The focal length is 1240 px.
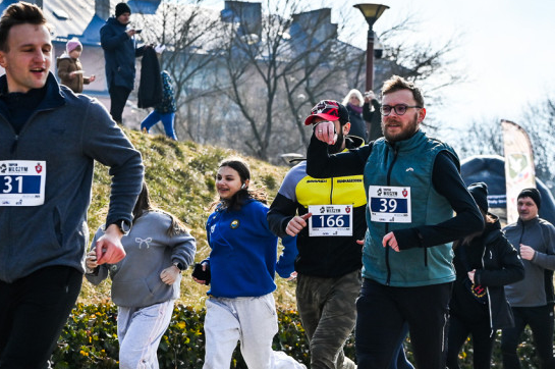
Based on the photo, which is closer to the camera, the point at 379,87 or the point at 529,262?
the point at 529,262

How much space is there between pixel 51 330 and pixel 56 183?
2.02 ft

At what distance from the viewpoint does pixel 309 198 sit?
26.5 ft

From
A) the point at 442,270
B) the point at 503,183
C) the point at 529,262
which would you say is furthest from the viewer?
the point at 503,183

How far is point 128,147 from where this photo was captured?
5.51m

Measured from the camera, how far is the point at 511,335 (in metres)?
11.5

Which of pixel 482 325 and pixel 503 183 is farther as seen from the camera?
pixel 503 183

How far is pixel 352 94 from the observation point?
601 inches

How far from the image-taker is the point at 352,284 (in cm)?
786

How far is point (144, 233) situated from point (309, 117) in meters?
1.56

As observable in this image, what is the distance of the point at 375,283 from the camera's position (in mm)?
6628

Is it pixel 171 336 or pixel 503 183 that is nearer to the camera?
pixel 171 336

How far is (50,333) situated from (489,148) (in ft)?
243

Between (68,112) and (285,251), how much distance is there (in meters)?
3.46

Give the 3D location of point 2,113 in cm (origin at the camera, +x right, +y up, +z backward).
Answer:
(-117, 30, -536)

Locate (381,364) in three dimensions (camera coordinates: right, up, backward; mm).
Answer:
(543, -941, -6432)

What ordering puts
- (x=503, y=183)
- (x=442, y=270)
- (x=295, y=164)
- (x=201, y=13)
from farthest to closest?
(x=201, y=13) > (x=503, y=183) > (x=295, y=164) > (x=442, y=270)

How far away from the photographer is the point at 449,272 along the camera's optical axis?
666 cm

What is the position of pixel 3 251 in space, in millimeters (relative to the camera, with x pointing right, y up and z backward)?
(-1135, -278, -5193)

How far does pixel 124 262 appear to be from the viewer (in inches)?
339

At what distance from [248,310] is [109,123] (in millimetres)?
3275

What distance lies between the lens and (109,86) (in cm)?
2120

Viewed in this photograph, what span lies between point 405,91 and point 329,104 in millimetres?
1318
